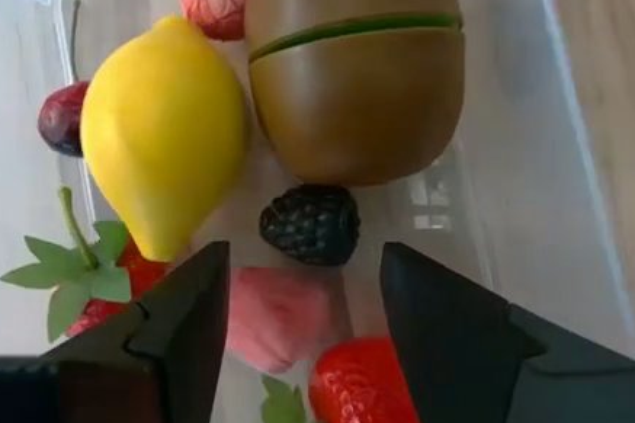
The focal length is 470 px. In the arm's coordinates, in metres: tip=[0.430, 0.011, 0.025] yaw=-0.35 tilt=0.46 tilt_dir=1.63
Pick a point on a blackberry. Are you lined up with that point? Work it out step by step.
Blackberry: pixel (308, 221)
Spot straight below the gripper: (321, 262)
Offset right in the image ≈ -0.003 m
Offset up in the image ≈ 0.011 m
Image right, in the arm's axes = (cos(yaw), sin(yaw)) = (cos(-0.35), sin(-0.35)) = (0.939, -0.343)
Image up, in the arm's axes = (-sin(yaw), cos(yaw)) = (0.343, 0.939)
Move = offset right × image right + offset up × image up = -0.003 × (0.939, -0.343) + 0.011 × (0.343, 0.939) = (0.001, 0.011) m
New position = tip + move = (0.430, 0.011) + (0.001, 0.011) = (0.431, 0.022) m
Length of the move = √(0.001² + 0.011²) = 0.011 m
Lined up (within 0.02 m)? 0.011 < 0.02, so yes
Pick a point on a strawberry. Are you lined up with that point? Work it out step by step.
Strawberry: pixel (358, 390)
Spot straight below the gripper: (321, 262)
Offset right in the image ≈ 0.009 m
Offset up in the image ≈ -0.033 m
Image right, in the arm's axes = (cos(yaw), sin(yaw)) = (cos(-0.35), sin(-0.35)) = (0.939, -0.343)
Image up, in the arm's axes = (-sin(yaw), cos(yaw)) = (0.343, 0.939)
Move = offset right × image right + offset up × image up = 0.009 × (0.939, -0.343) + (-0.033) × (0.343, 0.939) = (-0.003, -0.034) m
New position = tip + move = (0.430, 0.011) + (-0.003, -0.034) = (0.427, -0.023) m
Length of the move = √((-0.003)² + (-0.034)²) = 0.034 m
Lined up (within 0.02 m)? 0.034 ≥ 0.02, so no
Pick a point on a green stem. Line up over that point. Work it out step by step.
Green stem: pixel (86, 253)
Spot straight below the gripper: (321, 262)
Offset right in the image ≈ -0.075 m
Offset up in the image ≈ 0.000 m
Image right, in the arm's axes = (cos(yaw), sin(yaw)) = (cos(-0.35), sin(-0.35)) = (0.939, -0.343)
Image up, in the arm's axes = (-sin(yaw), cos(yaw)) = (0.343, 0.939)
Move = offset right × image right + offset up × image up = -0.075 × (0.939, -0.343) + 0.000 × (0.343, 0.939) = (-0.070, 0.026) m
New position = tip + move = (0.430, 0.011) + (-0.070, 0.026) = (0.360, 0.037) m
Length of the move = √((-0.070)² + 0.026²) = 0.075 m
Lined up already (within 0.02 m)? 0.075 ≥ 0.02, so no
